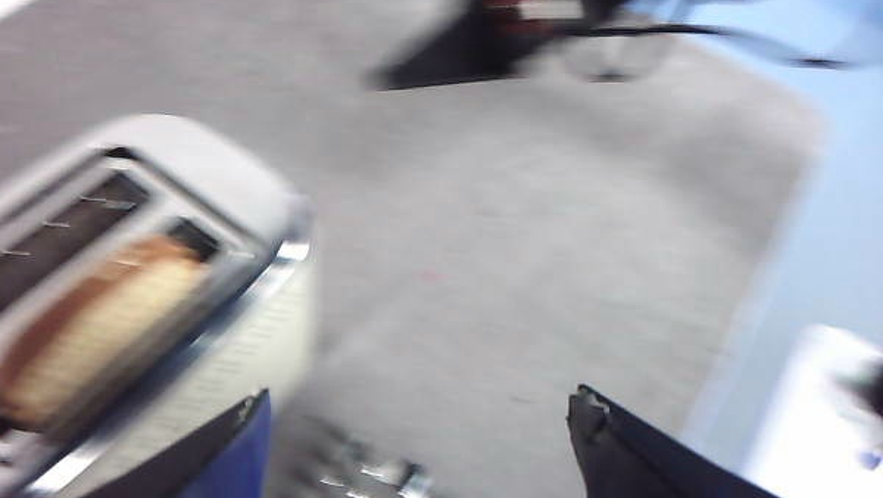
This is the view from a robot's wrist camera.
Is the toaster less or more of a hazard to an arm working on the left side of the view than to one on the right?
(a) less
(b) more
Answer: (b)
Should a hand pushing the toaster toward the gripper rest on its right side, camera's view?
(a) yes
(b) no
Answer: (b)
